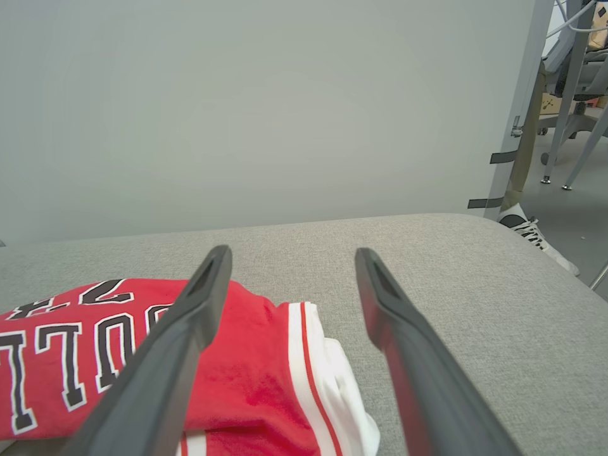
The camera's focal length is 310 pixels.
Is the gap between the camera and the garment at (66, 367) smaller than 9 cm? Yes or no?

no

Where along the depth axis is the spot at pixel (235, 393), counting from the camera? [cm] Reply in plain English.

The spot at pixel (235, 393) is at a depth of 19.6 cm.

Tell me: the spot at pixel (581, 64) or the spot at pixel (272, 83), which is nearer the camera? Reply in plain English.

Of the two, the spot at pixel (581, 64) and the spot at pixel (272, 83), the one nearest the camera is the spot at pixel (272, 83).

